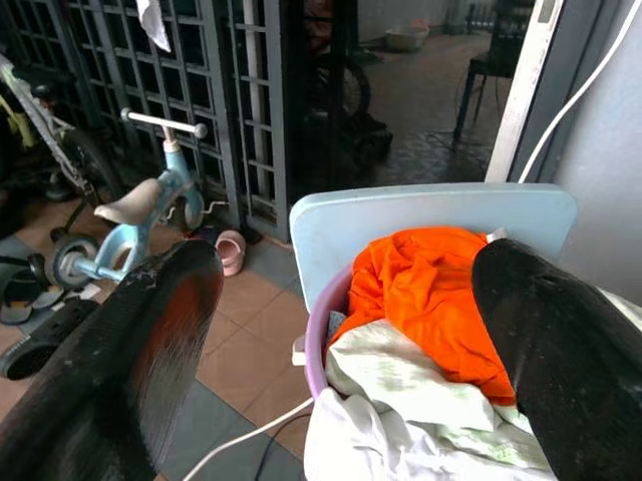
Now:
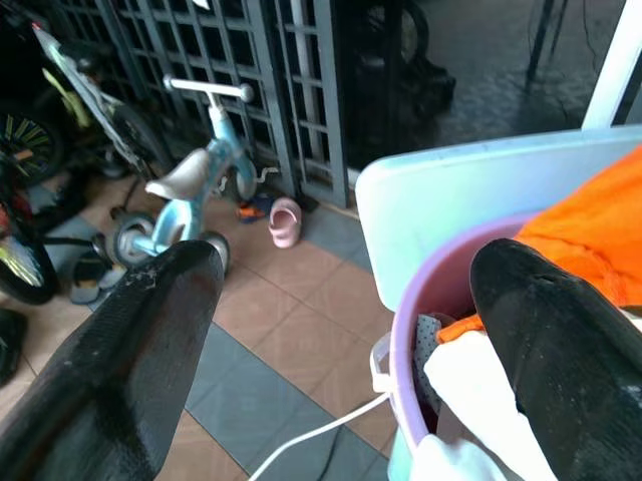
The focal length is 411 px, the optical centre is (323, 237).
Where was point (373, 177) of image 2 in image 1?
[300, 208]
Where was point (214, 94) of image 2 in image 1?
[169, 128]
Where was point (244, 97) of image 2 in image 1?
[197, 134]
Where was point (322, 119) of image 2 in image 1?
[269, 160]
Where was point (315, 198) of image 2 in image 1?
[259, 232]
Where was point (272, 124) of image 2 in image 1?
[222, 161]
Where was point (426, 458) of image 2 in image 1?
[324, 401]
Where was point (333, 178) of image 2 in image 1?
[277, 214]
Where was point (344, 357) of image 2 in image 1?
[278, 378]
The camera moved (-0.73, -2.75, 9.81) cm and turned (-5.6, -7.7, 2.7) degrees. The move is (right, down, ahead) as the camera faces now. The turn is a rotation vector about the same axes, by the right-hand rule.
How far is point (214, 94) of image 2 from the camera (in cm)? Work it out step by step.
Same point in image 1: (169, 128)
Lens distortion: small
Corrected for the turn = (169, 128) rotated by (5.6, 7.7, -2.7) degrees = (220, 95)
Shift in x = 220 − 214 = 6 px, too small to triangulate
Estimated depth ≈ 116.9 cm
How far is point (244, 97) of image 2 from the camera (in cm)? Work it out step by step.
Same point in image 1: (197, 134)
Lens distortion: small
Corrected for the turn = (197, 134) rotated by (5.6, 7.7, -2.7) degrees = (247, 99)
Shift in x = 247 − 244 = 3 px, too small to triangulate
Estimated depth ≈ 109.8 cm
